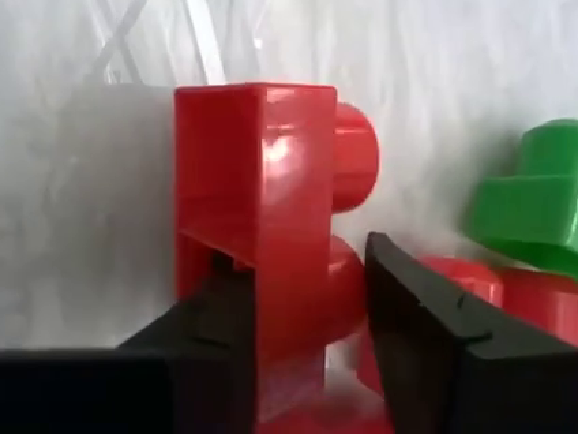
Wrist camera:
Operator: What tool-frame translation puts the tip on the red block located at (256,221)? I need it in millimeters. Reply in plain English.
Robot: You'd move 12 mm to the left, 24 mm up and 27 mm back.
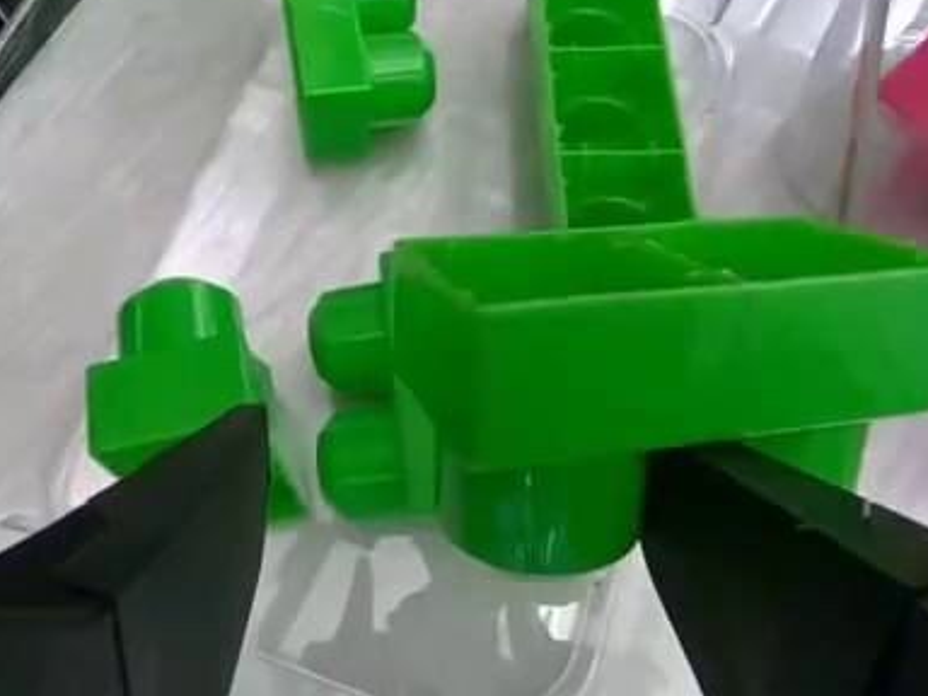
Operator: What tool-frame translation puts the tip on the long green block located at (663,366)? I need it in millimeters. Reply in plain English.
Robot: You'd move 19 mm to the right, 23 mm up and 23 mm back.
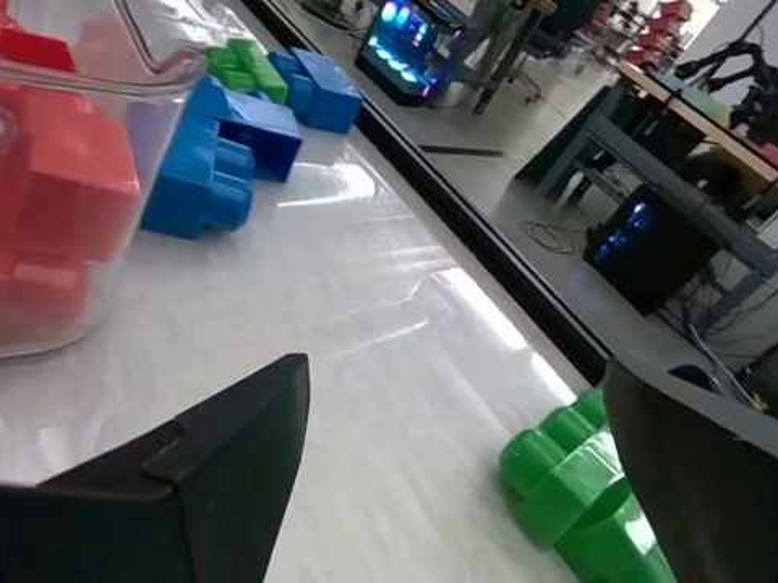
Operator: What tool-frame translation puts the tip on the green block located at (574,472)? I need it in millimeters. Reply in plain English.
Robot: You'd move 57 mm to the right, 90 mm down and 78 mm forward.
